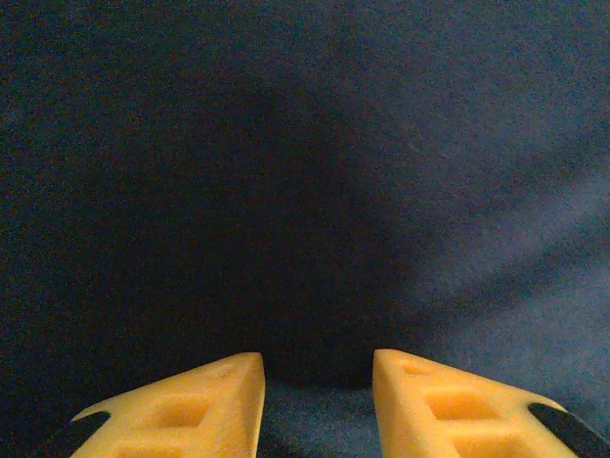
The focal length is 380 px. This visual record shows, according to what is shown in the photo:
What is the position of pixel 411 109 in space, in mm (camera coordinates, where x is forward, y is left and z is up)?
(88, -25, 28)

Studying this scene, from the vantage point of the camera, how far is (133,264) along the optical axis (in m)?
0.082

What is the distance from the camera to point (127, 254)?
82mm

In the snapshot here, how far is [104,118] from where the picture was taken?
0.247 feet

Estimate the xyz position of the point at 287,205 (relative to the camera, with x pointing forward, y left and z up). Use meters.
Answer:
(0.089, 0.004, 0.006)

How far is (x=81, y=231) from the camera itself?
78mm

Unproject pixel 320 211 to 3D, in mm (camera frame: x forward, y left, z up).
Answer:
(91, -4, 4)

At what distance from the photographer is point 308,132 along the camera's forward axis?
0.086 m

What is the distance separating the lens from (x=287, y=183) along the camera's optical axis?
0.289ft

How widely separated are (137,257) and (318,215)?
41 mm

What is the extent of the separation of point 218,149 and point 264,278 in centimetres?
3.1

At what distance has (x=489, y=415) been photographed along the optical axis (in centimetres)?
6.5

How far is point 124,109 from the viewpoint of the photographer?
76 millimetres

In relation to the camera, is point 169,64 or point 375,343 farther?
point 375,343

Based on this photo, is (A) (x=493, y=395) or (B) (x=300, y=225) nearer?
(A) (x=493, y=395)

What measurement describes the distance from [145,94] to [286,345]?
0.212 ft

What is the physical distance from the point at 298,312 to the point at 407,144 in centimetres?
4.8

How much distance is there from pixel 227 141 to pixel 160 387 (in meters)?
0.051

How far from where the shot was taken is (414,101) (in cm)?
8.8

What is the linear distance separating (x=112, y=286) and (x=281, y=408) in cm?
5.0
